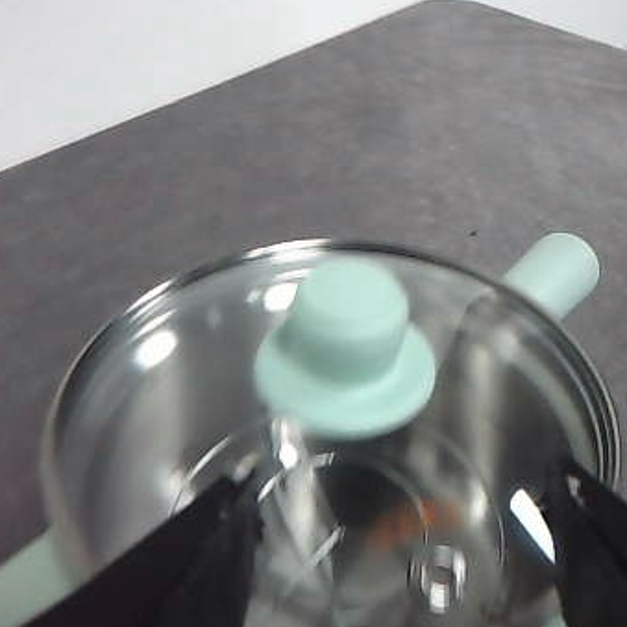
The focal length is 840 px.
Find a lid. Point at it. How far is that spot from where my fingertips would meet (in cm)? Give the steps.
Where the fingertips would meet: pixel (410, 487), depth ≈ 12.3 cm
Lid: pixel (400, 396), depth ≈ 22.6 cm
Ahead = object depth - fingertip depth = 22.6 - 12.3 = 10.3 cm
Right of the fingertips ≈ -0.2 cm
Down from the fingertips ≈ 0.0 cm
Straight-line distance = √(ahead² + right² + down²) = √(10.3² + (-0.2)² + 0.0²) = 10.3 cm
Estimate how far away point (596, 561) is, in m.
0.10
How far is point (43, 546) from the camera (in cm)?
29.8
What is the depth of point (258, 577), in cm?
20.5
